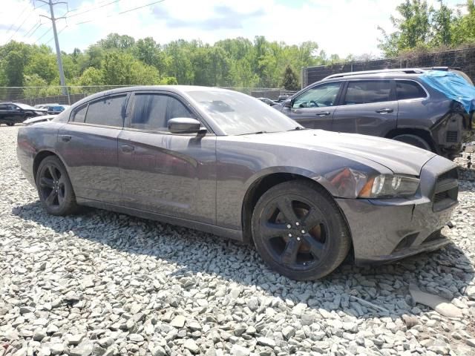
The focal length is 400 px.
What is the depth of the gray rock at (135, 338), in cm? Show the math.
Endpoints: (128, 337), (143, 338)
Real size ≈ 9.3 cm
Apparent size = √((143 - 128)² + (338 - 337)²) = 15 px
Depth = focal length · real size / apparent size = 400 · 9.3 / 15 = 248.0 cm
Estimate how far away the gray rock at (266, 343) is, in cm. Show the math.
Endpoints: (256, 339), (275, 344)
Real size ≈ 11.6 cm
Apparent size = √((275 - 256)² + (344 - 339)²) = 20 px
Depth = focal length · real size / apparent size = 400 · 11.6 / 20 = 232.0 cm
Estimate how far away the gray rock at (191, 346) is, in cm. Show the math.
Endpoints: (184, 342), (199, 352)
Real size ≈ 10.7 cm
Apparent size = √((199 - 184)² + (352 - 342)²) = 18 px
Depth = focal length · real size / apparent size = 400 · 10.7 / 18 = 237.8 cm
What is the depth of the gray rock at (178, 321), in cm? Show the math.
Endpoints: (171, 321), (185, 321)
Real size ≈ 9.2 cm
Apparent size = 185 - 171 = 14 px
Depth = focal length · real size / apparent size = 400 · 9.2 / 14 = 262.9 cm
